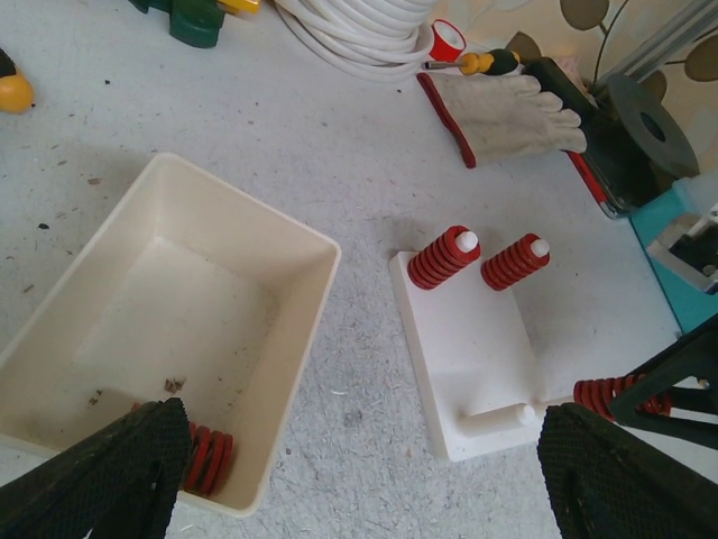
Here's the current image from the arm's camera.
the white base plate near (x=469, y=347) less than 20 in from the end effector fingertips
Yes.

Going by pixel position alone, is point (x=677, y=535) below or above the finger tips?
Below.

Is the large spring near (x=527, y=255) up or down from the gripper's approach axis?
Down.

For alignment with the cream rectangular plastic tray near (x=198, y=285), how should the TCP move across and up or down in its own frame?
Left: 4.2 in; down: 2.0 in.

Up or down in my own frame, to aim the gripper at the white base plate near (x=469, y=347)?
Down.

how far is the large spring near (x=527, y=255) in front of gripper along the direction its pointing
9.9 in.

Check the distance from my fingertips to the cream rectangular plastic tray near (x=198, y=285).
8.1 in.

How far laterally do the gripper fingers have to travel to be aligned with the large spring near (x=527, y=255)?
Right: 4.9 in.

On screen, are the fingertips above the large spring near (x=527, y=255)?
No.

